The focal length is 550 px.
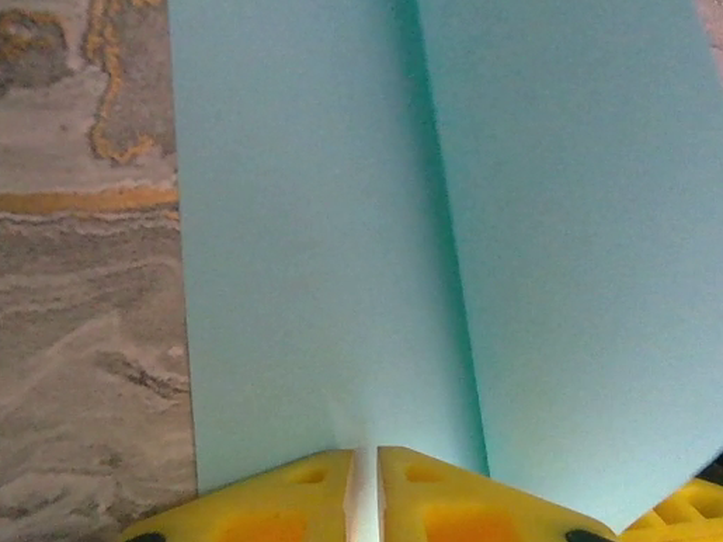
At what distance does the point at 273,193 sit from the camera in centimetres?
6.9

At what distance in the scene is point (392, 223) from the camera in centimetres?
8.1

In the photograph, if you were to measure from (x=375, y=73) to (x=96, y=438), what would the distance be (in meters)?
0.057

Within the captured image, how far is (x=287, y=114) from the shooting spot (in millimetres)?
67

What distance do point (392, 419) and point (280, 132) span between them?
51mm

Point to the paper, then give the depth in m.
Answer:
[459, 214], 0.087 m

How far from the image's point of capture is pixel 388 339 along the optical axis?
0.282ft

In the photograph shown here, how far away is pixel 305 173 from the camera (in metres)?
0.071

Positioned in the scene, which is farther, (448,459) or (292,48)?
(448,459)

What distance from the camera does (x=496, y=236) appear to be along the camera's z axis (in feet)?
0.289

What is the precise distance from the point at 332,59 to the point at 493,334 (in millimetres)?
52

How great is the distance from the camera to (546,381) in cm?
9.6

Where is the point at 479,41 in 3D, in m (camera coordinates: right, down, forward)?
(0.016, -0.032, 0.076)

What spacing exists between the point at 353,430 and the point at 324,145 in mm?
45

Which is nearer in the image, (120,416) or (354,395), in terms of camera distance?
(120,416)

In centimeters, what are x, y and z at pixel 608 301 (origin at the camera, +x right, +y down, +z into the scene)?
(4.1, 0.5, 9.2)

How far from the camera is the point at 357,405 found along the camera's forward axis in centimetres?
8.6
